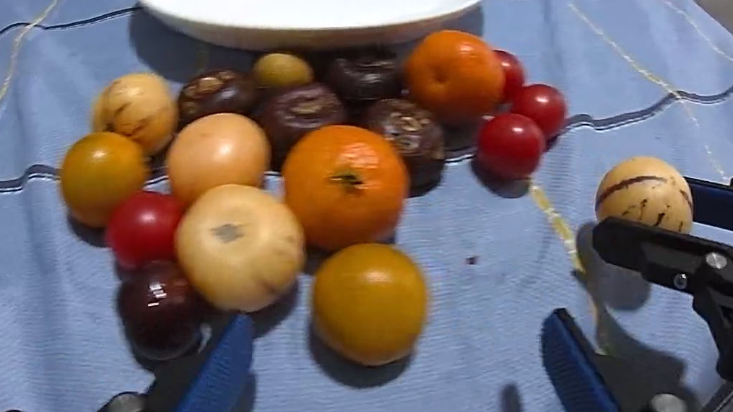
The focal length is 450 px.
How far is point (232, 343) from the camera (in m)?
0.102
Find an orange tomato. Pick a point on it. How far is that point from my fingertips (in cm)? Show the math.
Where the fingertips would meet: pixel (394, 317), depth ≈ 13.1 cm
Orange tomato: pixel (370, 304), depth ≈ 12.3 cm
Ahead = object depth - fingertip depth = 12.3 - 13.1 = -0.8 cm
Right of the fingertips ≈ -0.7 cm
Down from the fingertips ≈ -0.6 cm
Total distance = √(ahead² + right² + down²) = √((-0.8)² + (-0.7)² + (-0.6)²) = 1.2 cm
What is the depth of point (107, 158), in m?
0.142
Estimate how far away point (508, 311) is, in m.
0.159
